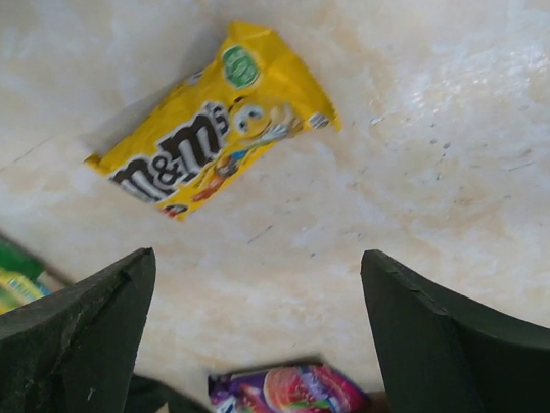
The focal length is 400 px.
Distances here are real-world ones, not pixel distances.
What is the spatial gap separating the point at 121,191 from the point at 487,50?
0.198m

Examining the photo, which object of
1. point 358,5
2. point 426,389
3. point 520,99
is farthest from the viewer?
point 520,99

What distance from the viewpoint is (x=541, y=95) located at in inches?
6.99

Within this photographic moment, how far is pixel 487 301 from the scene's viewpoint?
0.290m

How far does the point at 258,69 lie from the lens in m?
0.155

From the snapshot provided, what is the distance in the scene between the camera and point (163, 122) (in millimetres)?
183

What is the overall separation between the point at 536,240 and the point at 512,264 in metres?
0.024

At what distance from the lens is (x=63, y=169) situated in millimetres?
223

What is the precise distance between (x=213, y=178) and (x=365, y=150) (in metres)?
0.078

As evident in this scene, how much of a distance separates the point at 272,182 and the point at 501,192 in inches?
4.93

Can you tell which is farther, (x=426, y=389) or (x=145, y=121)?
(x=145, y=121)

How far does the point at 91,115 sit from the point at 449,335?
18.5 cm

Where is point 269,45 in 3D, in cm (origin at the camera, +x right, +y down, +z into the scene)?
(-0.2, -6.1, 15.1)

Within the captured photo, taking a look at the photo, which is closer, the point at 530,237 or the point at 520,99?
the point at 520,99

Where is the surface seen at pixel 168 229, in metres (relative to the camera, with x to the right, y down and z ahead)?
(-0.068, 0.015, 0.254)

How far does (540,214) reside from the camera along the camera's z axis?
0.228 meters

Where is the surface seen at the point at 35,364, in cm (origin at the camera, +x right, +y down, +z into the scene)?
(-4.5, 3.0, 7.4)

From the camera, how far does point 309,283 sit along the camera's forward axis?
0.942 ft

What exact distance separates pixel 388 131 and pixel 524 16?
69 mm

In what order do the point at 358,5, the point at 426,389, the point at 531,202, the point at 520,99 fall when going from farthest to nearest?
the point at 531,202, the point at 520,99, the point at 358,5, the point at 426,389

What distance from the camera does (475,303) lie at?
0.099 meters

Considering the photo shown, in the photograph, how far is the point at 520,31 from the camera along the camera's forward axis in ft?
0.522

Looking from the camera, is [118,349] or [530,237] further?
[530,237]
